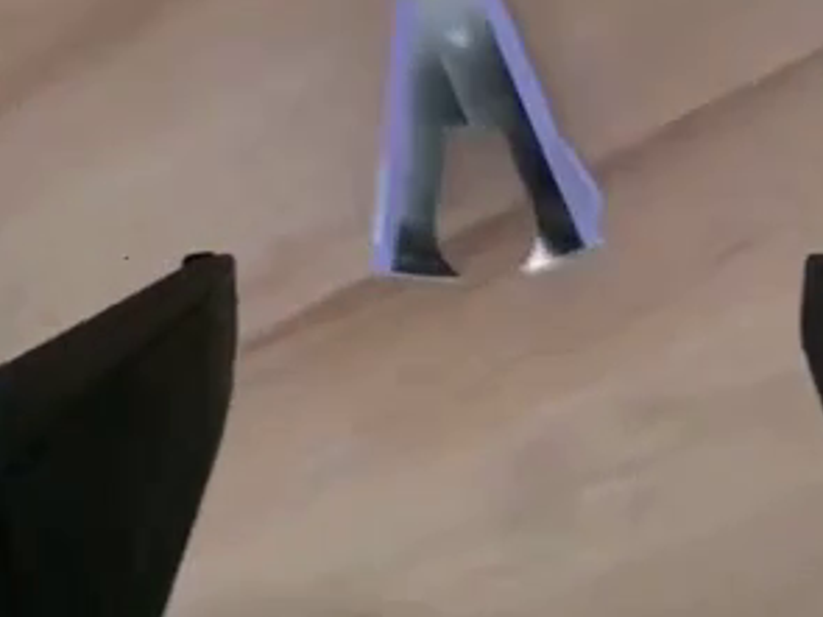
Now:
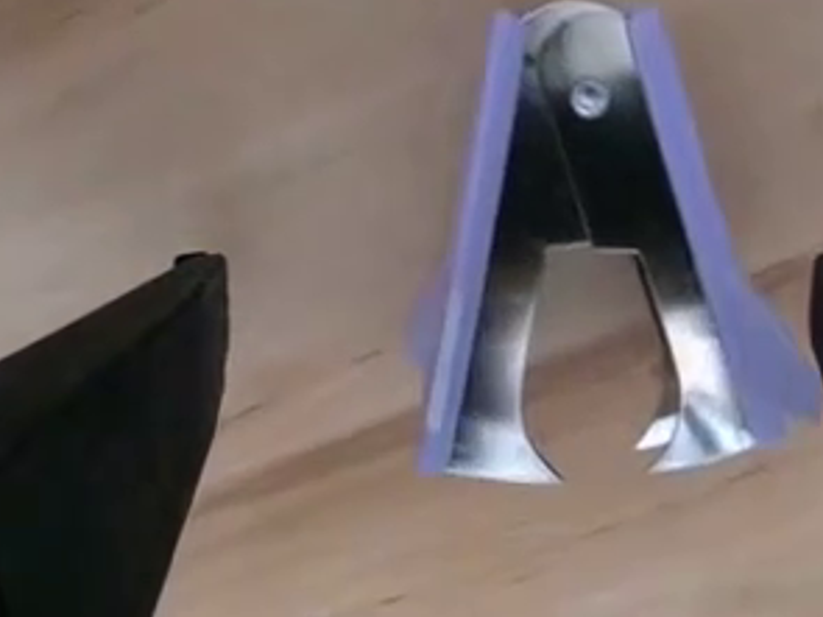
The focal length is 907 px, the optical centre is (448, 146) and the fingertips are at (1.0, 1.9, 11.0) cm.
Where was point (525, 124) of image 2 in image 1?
[421, 53]
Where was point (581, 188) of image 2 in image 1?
[461, 90]
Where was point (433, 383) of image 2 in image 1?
[376, 215]
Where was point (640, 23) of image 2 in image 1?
out of view
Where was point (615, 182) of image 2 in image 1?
[481, 86]
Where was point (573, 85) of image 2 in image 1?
[448, 28]
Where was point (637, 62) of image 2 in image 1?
[485, 11]
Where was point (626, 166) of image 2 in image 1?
[487, 75]
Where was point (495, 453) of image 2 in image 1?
[423, 261]
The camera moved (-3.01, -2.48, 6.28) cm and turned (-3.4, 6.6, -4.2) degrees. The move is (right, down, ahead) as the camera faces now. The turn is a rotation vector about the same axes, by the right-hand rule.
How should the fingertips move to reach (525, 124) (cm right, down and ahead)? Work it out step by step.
In image 1: (421, 53)
Lens distortion: small
Without the rotation = (421, 53) rotated by (3.4, -6.6, 4.2) degrees = (324, -9)
Shift in x = 324 - 525 = -201 px
Pixels from centre = 324 - 448 = -124 px
Depth = (focal length · move right - pixels from centre · move ahead) / shift = (907 · (-3.01) - (-124) · 6.28) / (-201) = (-2730.07 - (-778.72)) / (-201) = -1951.35 / (-201) = 9.7 cm
Right of the camera = (x - centre x) · depth / focal length = (525 - 448) · 9.7 / 907 = 0.8 cm
Down from the camera = (y - centre y) · depth / focal length = (124 - 146) · 9.7 / 907 = -0.2 cm
Offset = (right, down, depth) - fingertips = (0.8, -0.2, 9.7) - (1.0, 1.9, 11.0) = (-0.2, -2.1, -1.3) cm
If I closed now, would that point be between the fingertips? no
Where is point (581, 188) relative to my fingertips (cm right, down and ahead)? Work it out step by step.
In image 1: (461, 90)
Lens distortion: small
Without the rotation = (461, 90) rotated by (3.4, -6.6, 4.2) degrees = (362, 33)
Shift in x = 362 - 581 = -219 px
Pixels from centre = 362 - 448 = -86 px
Depth = (focal length · move right - pixels from centre · move ahead) / shift = (907 · (-3.01) - (-86) · 6.28) / (-219) = (-2730.07 - (-540.08)) / (-219) = -2189.99 / (-219) = 10.0 cm
Right of the camera = (x - centre x) · depth / focal length = (581 - 448) · 10.0 / 907 = 1.5 cm
Down from the camera = (y - centre y) · depth / focal length = (188 - 146) · 10.0 / 907 = 0.5 cm
Offset = (right, down, depth) - fingertips = (1.5, 0.5, 10.0) - (1.0, 1.9, 11.0) = (0.5, -1.4, -1.0) cm
If I closed now, would that point be between the fingertips? maybe
